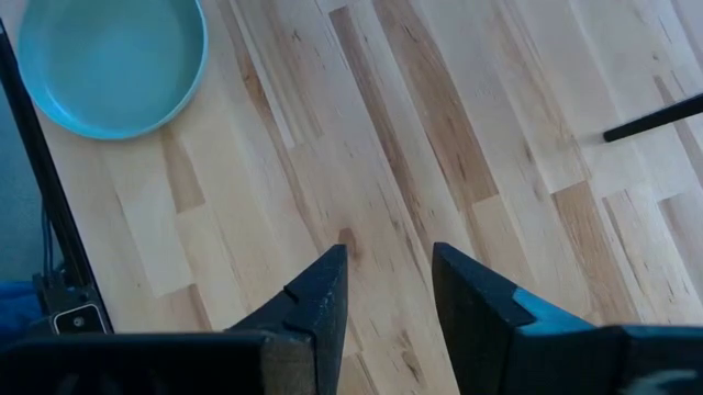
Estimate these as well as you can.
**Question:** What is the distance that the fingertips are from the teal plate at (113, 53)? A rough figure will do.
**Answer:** Around 40 centimetres.

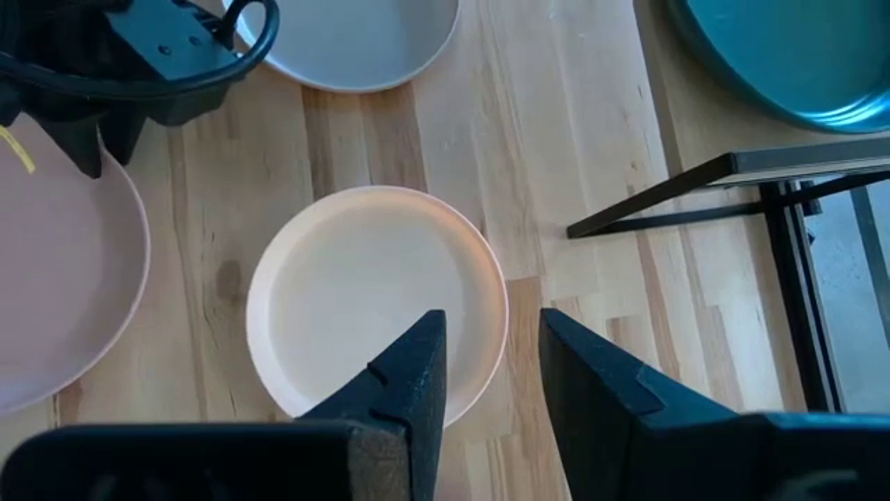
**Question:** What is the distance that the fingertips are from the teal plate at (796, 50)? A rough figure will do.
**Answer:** Around 28 centimetres.

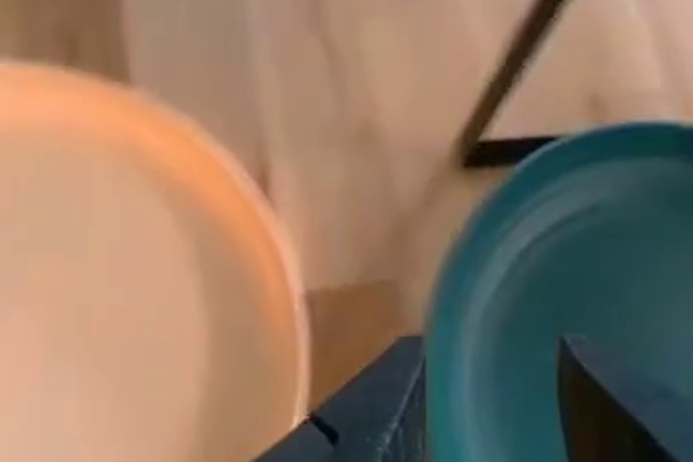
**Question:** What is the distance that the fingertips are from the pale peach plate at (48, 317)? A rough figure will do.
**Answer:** Around 16 centimetres.

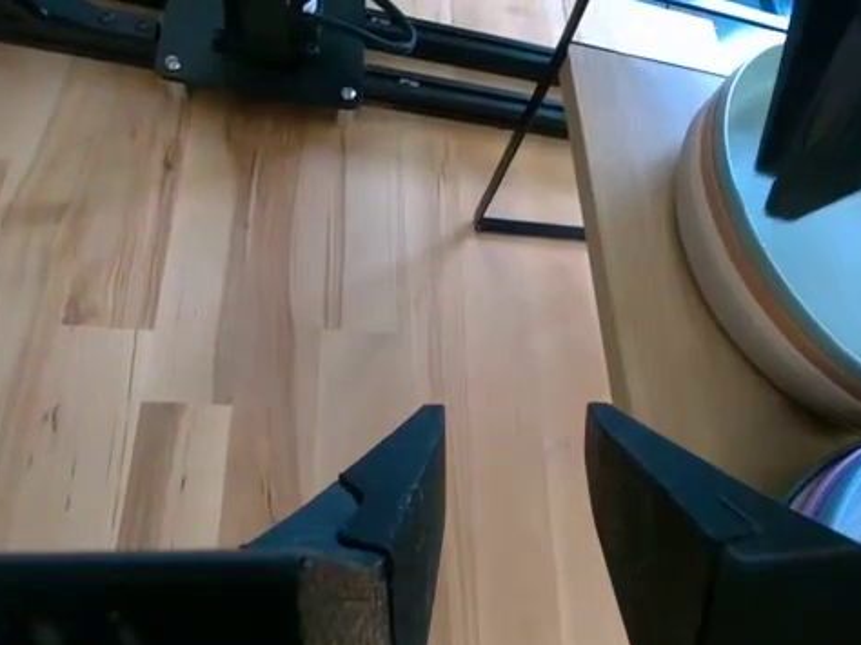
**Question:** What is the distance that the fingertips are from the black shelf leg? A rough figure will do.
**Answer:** Around 31 centimetres.

